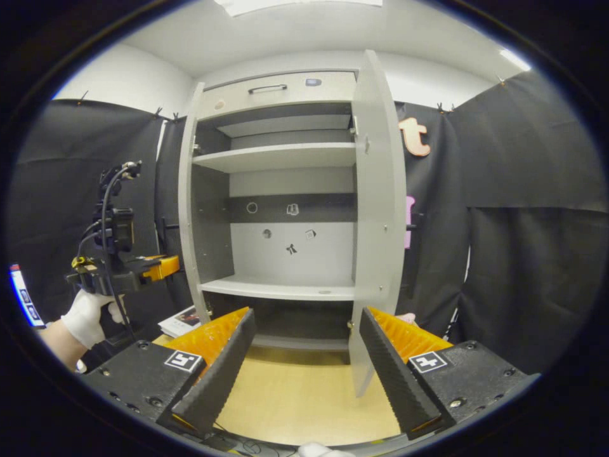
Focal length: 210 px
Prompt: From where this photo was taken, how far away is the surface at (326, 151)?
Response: roughly 50.8 cm

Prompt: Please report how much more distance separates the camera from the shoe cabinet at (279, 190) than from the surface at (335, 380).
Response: roughly 31.1 cm

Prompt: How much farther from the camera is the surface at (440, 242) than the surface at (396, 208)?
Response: roughly 74.3 cm

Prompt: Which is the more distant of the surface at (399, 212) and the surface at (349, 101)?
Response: the surface at (349, 101)

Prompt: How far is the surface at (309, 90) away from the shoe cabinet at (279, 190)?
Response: roughly 47.1 cm

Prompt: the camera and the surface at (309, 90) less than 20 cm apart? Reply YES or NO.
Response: NO

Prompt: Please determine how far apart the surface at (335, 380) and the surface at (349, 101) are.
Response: roughly 100.1 cm

